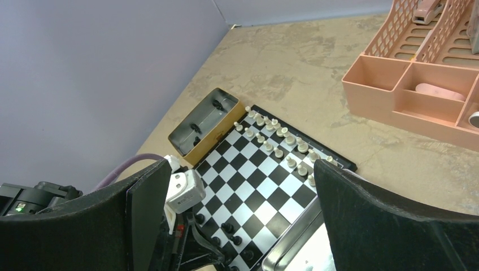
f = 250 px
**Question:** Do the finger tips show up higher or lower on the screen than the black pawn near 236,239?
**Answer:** Higher

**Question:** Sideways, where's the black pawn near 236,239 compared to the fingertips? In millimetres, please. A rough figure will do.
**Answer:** Left 10 mm

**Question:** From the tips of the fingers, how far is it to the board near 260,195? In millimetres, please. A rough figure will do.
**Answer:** Approx. 310 mm

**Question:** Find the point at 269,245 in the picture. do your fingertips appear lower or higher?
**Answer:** Higher

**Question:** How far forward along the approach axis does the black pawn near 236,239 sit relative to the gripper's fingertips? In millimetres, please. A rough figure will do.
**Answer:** Approx. 44 mm

